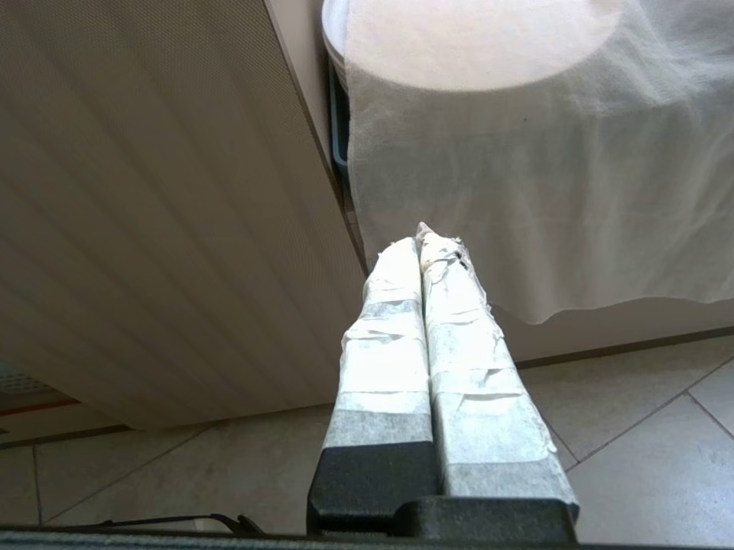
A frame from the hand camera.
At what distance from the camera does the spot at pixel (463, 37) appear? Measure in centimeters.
37.4 centimeters

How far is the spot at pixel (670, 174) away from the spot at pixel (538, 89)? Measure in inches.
5.8 inches

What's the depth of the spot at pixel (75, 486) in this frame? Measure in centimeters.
77.7 centimeters

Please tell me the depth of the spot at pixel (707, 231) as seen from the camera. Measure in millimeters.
458 millimeters

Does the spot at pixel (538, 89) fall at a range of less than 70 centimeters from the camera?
yes

